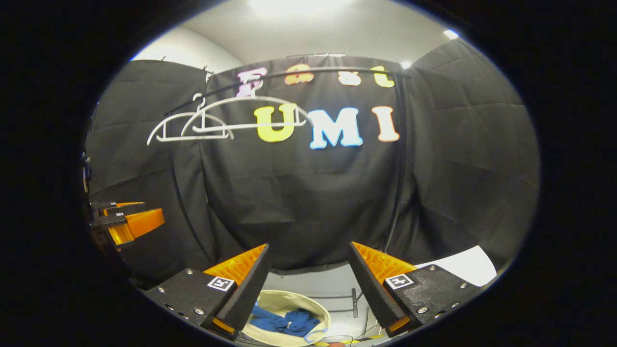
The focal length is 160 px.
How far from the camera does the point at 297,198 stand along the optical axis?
97.2cm

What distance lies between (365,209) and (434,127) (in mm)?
793

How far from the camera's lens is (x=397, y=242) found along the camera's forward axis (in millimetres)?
992

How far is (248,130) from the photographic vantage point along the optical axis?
3.048 feet

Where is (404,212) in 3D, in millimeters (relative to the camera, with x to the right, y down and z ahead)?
(695, 298, 958)

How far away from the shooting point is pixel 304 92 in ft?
2.941

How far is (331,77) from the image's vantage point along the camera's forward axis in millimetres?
866

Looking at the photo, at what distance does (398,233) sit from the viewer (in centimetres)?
98.3

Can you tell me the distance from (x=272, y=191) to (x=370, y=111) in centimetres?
88.2

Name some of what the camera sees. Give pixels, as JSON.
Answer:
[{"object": "round cream laundry hamper", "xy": [315, 311]}, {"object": "light grey floor", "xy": [332, 284]}]

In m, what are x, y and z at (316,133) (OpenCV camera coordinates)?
(0.046, -0.308, 0.924)

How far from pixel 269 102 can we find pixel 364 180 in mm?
862

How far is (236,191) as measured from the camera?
97.7 centimetres

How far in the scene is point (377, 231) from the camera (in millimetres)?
985

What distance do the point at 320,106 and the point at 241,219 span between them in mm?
1029
